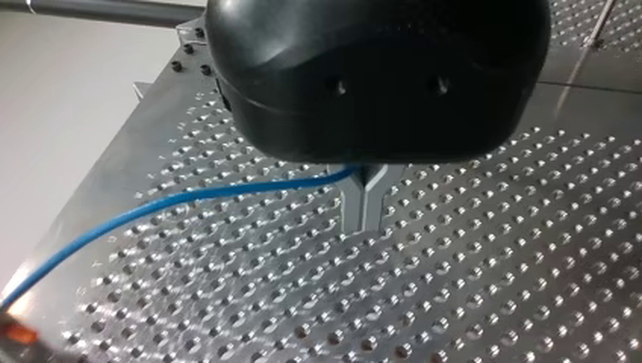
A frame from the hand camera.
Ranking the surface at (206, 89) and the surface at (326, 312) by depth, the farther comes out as the surface at (206, 89).
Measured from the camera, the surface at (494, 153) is 15 in away.
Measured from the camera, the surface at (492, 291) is 11 in away.
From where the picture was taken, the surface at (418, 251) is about 12 in away.
